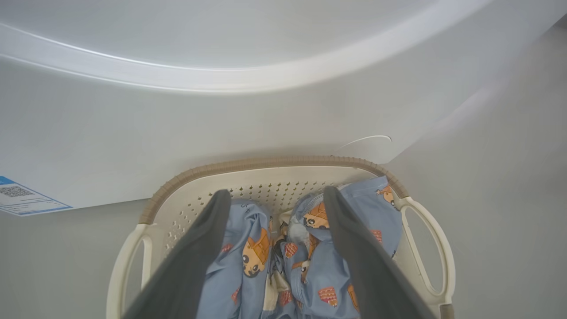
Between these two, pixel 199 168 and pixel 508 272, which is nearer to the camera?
pixel 199 168

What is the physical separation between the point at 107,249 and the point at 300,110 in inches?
13.00

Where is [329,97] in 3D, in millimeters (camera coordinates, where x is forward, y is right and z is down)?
(209, 44, -71)

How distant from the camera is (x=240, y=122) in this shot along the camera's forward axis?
0.211 metres

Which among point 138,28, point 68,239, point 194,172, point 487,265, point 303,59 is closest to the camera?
point 138,28

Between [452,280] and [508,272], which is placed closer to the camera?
[452,280]

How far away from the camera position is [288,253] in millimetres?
287

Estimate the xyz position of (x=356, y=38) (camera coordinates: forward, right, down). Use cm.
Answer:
(17.5, 5.9, -10.9)

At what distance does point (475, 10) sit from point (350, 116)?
5.14 inches

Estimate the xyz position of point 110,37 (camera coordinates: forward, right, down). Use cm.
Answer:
(13.2, -11.0, -8.6)

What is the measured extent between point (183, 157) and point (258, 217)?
0.359 feet

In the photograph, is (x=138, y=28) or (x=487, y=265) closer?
(x=138, y=28)

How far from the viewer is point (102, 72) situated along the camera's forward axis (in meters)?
0.140

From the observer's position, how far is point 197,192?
24.9 centimetres

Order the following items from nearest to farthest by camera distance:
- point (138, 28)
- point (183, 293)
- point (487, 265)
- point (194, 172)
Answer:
point (183, 293) < point (138, 28) < point (194, 172) < point (487, 265)

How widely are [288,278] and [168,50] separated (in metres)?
0.258

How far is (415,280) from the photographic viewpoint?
0.245 m

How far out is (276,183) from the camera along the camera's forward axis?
28.5 centimetres

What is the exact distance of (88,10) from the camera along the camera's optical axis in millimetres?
117

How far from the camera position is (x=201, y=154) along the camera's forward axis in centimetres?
24.4

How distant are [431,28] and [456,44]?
3.7cm

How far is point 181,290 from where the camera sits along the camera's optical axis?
6.4 centimetres

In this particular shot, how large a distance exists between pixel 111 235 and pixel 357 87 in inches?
14.96
